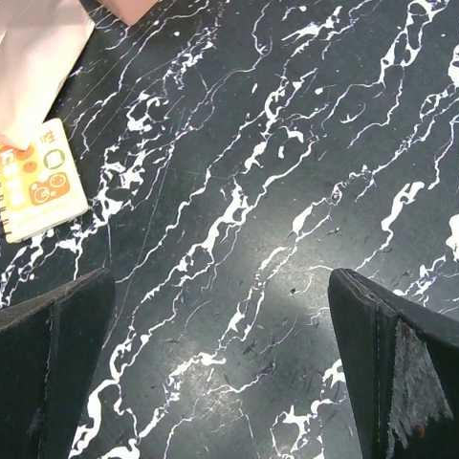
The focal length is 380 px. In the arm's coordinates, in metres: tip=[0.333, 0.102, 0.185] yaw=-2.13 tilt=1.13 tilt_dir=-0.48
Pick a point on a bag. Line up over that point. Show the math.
Bag: at (7, 53)
Where the gripper would land: (258, 301)
Gap right in the image ≈ -0.201 m
Gap up in the image ≈ 0.201 m
Image right, in the arm's axes = (cos(yaw), sin(yaw)) = (cos(-2.13), sin(-2.13)) = (-0.531, -0.848)
Image up, in the arm's axes = (-sin(yaw), cos(yaw)) = (0.848, -0.531)
Move = gap right * image right + gap up * image up = -0.201 * (-0.531, -0.848) + 0.201 * (0.848, -0.531) = (0.277, 0.064) m
Target = tip + move = (0.333, 0.102) + (0.277, 0.064) = (0.610, 0.166) m
Distance to move = sqrt(0.277^2 + 0.064^2) = 0.284 m
Lined up to begin with (within 0.02 m)? 0.284 >= 0.02, so no
